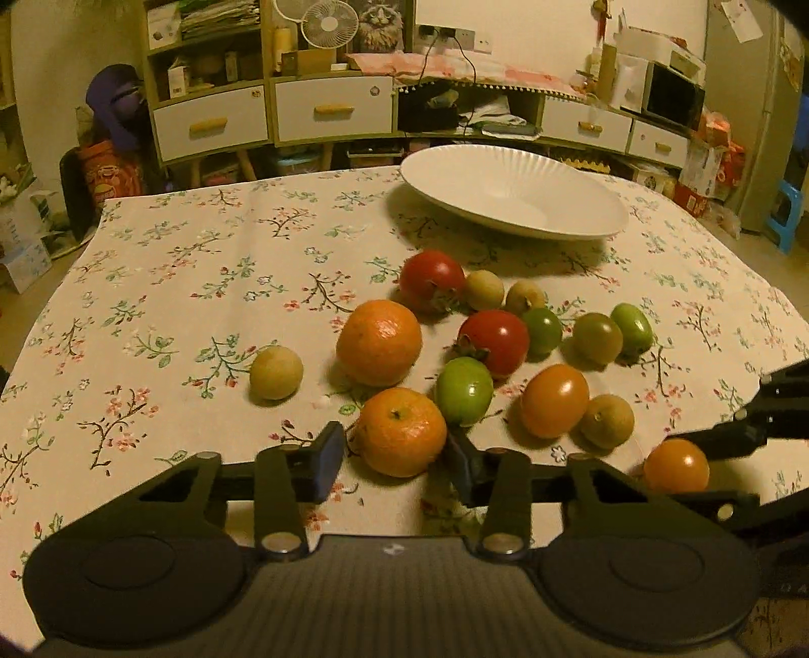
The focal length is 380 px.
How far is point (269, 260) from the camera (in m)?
0.264
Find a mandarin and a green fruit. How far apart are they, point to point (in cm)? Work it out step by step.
Mandarin: pixel (399, 432), depth ≈ 14.1 cm
Green fruit: pixel (464, 389), depth ≈ 16.0 cm
Offset across the image ≈ 3.2 cm
Depth offset = 16.0 − 14.1 = 1.9 cm
Straight-line distance = √(offset across the image² + depth offset²) = √(3.2² + 1.9²) = 3.7 cm
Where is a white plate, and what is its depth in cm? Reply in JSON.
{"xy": [505, 222], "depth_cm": 23.3}
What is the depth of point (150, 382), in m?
0.182
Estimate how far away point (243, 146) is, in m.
0.994
